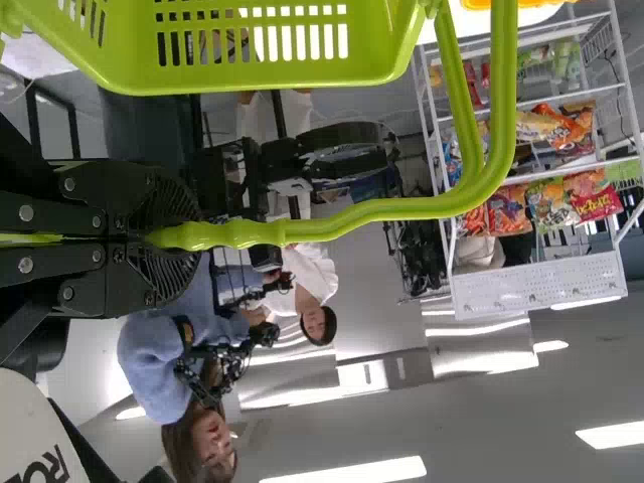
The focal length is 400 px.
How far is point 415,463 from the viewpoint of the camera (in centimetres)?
282.5

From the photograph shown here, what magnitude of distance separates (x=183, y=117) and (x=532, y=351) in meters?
3.797

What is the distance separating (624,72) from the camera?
1.420 metres

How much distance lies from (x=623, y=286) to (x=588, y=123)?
0.687 meters

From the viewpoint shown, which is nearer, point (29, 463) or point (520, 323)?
point (29, 463)

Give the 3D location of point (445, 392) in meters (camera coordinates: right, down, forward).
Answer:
(1.260, 1.579, 3.997)

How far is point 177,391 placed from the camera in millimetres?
1058

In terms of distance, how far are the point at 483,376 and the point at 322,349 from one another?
1.789 m

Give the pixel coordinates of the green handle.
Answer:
(372, 213)

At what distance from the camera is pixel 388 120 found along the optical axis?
333.5cm

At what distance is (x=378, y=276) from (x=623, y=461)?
226.9 cm

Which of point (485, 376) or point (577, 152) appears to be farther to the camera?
point (485, 376)

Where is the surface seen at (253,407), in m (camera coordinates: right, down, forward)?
(-0.679, 1.691, 3.928)

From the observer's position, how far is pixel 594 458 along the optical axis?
2654mm

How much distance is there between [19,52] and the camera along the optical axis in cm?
172.0

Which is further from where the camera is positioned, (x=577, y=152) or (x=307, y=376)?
(x=307, y=376)

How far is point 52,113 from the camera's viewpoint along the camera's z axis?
7.429 feet

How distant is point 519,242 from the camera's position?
3294 mm
